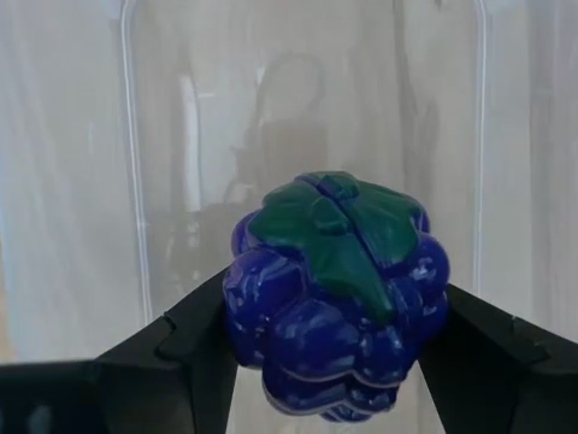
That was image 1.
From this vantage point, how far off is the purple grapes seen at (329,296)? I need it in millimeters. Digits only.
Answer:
67
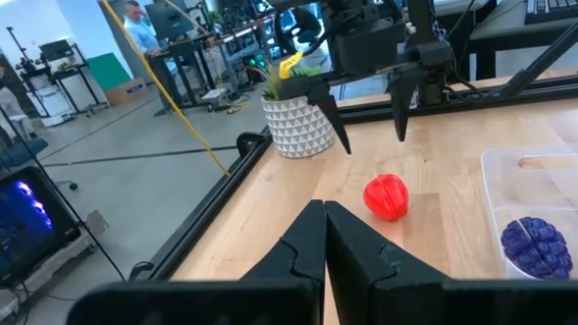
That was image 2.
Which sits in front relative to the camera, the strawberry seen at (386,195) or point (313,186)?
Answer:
strawberry seen at (386,195)
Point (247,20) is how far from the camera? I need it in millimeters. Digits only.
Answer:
4959
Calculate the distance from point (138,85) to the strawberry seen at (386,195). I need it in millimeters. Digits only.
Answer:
6518
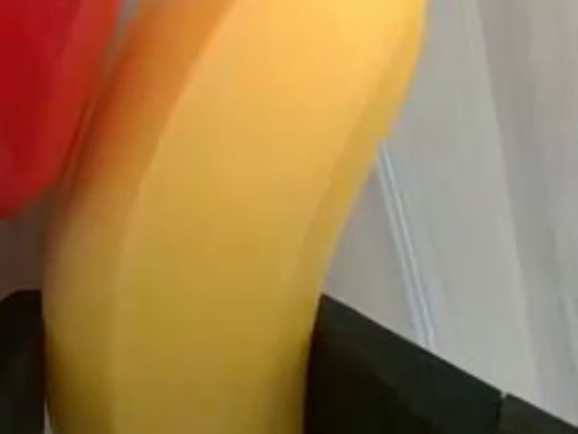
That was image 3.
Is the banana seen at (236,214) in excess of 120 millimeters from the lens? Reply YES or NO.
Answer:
NO
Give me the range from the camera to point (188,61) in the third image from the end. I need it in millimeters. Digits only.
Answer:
129
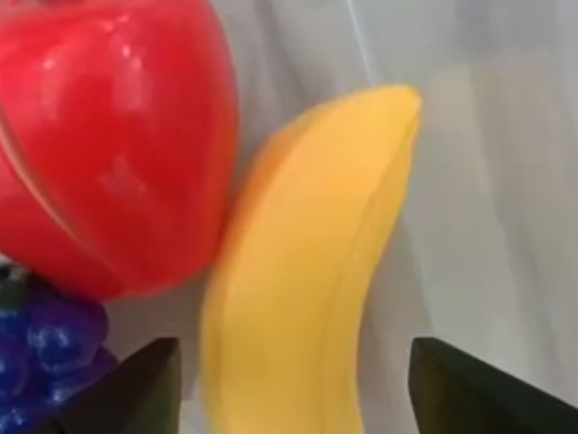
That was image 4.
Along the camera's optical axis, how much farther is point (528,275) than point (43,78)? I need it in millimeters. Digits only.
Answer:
65
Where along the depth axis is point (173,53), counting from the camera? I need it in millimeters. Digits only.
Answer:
98
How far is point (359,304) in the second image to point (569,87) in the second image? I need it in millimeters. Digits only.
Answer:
749
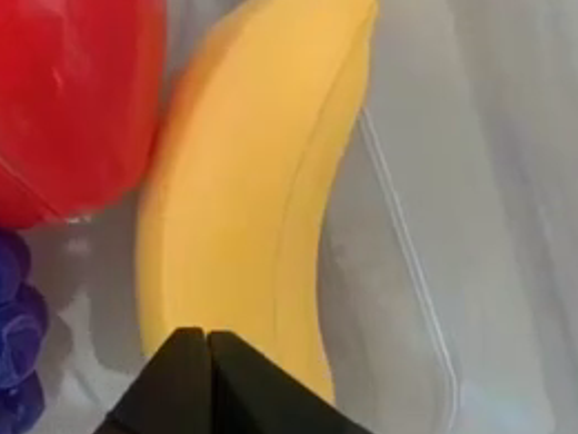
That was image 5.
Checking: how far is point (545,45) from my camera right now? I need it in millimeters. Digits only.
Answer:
164
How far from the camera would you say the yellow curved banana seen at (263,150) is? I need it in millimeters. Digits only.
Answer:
126
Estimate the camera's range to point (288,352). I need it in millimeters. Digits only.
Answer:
132
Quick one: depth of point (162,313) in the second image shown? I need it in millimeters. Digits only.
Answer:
37
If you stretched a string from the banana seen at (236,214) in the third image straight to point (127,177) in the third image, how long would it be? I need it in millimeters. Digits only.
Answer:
13
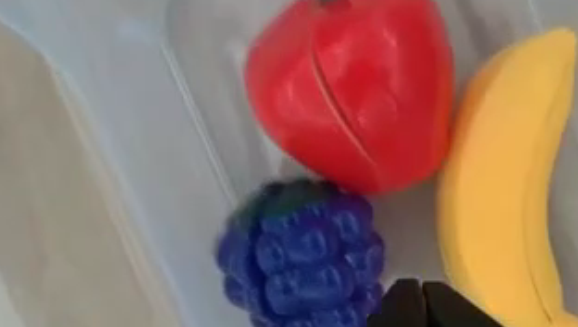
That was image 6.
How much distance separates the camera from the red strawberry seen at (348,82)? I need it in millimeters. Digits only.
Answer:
156
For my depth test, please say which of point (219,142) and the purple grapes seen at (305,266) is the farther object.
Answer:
point (219,142)
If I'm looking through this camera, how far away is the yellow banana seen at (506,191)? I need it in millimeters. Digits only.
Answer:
167
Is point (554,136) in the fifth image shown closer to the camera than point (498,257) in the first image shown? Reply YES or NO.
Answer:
NO
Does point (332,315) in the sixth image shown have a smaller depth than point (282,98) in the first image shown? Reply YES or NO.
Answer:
NO
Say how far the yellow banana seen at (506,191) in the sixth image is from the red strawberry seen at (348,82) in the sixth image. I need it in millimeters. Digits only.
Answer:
57
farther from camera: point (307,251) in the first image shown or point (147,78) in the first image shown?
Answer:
point (147,78) in the first image shown
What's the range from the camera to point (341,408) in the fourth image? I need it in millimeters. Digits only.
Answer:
124
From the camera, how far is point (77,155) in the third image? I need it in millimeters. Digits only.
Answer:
92
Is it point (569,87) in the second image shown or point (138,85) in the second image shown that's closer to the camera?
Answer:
point (569,87) in the second image shown
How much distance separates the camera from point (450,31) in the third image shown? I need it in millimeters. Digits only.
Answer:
133
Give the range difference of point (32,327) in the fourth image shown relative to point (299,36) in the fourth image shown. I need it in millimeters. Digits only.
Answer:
-44
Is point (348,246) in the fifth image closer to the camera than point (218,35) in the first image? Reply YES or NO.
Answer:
NO
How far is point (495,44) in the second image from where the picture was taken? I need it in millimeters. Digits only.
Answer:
878
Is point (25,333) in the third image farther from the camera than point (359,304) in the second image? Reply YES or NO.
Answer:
YES
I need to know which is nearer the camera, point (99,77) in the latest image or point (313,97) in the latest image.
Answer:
point (313,97) in the latest image
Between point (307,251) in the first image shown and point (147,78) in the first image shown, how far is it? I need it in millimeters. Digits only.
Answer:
92
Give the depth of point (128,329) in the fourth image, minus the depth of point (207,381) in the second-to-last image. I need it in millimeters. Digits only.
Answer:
58
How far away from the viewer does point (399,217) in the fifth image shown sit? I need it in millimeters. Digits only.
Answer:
163
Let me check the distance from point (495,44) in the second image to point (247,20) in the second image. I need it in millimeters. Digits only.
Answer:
4660
